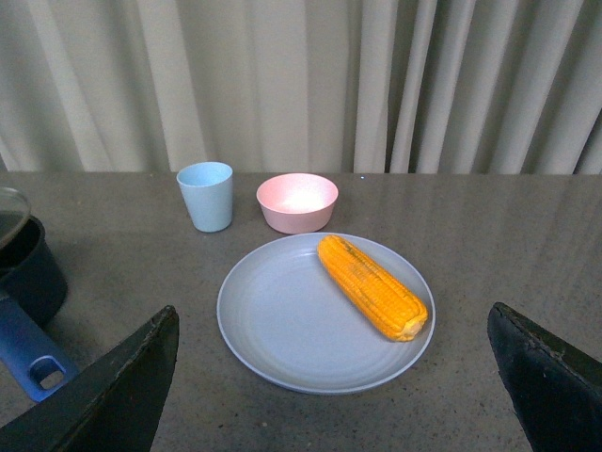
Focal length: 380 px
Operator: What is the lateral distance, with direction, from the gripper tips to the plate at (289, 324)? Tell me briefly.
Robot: Around 2.1 centimetres to the left.
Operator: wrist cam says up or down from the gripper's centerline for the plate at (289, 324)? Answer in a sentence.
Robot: Camera frame says down.
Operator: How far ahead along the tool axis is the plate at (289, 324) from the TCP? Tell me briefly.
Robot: 21.7 centimetres forward.
